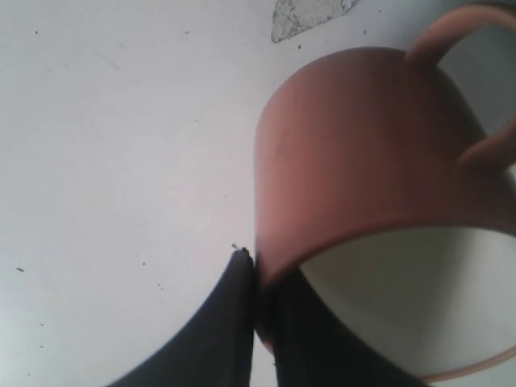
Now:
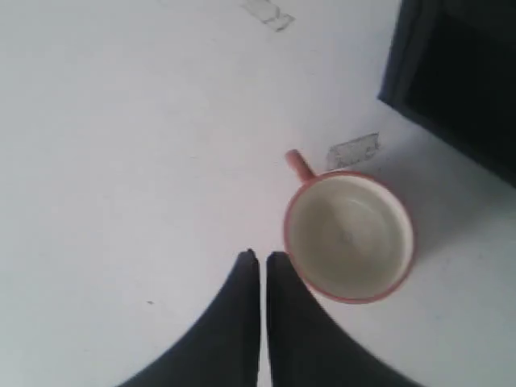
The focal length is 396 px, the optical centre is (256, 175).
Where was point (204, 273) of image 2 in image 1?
[103, 224]
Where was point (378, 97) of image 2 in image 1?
out of view
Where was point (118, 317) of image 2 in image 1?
out of view
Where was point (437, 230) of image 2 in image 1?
hidden
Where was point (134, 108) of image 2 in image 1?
out of view
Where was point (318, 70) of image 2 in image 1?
out of view
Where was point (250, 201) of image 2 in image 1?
[155, 108]
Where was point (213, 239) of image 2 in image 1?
[107, 172]
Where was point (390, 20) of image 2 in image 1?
out of view
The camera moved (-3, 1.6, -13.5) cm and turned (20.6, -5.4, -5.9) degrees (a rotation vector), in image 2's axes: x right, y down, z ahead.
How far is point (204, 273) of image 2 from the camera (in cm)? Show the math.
In image 1: (103, 224)
Lens distortion: small
Corrected for the turn = (103, 224) rotated by (-20.6, 5.4, 5.9) degrees = (118, 361)
Parallax in y = 361 - 273 = 88 px
Pixels from centre = 361 - 175 = 186 px
Depth = (focal length · move down - pixels from centre · move ahead) / parallax = (396 · 1.6 - 186 · (-13.5)) / 88 = (633.6 - (-2511)) / 88 = 3144.6 / 88 = 35.7 cm
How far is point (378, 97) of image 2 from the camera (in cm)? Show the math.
In image 1: out of view, so can't triangulate
Depth by eye ≈ 35.5 cm
